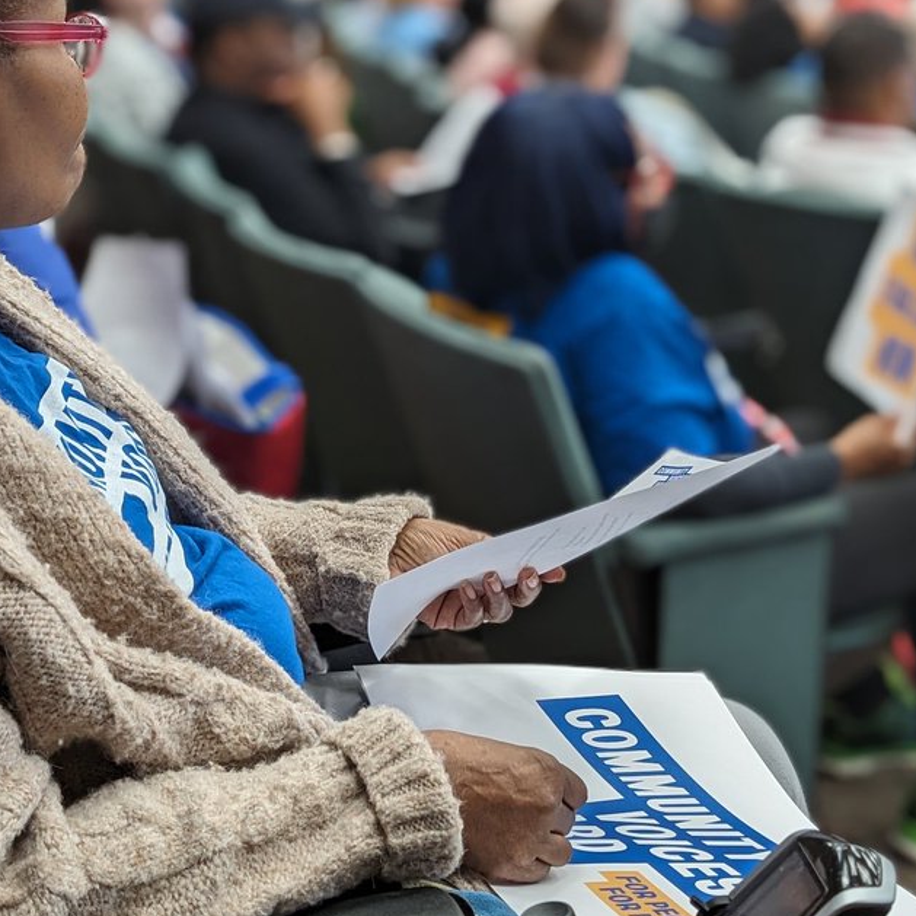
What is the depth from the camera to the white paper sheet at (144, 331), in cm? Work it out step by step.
Opposite edges: (171, 240), (164, 407)
Real size across the line of sight ~ 20.6 cm
Size in pixels = sqrt((171 - 164)**2 + (407 - 240)**2) = 167 px
Focal length ~ 1750 px
Distance = focal length * real size / size in pixels = 1750 * 20.6 / 167 = 215.9 cm
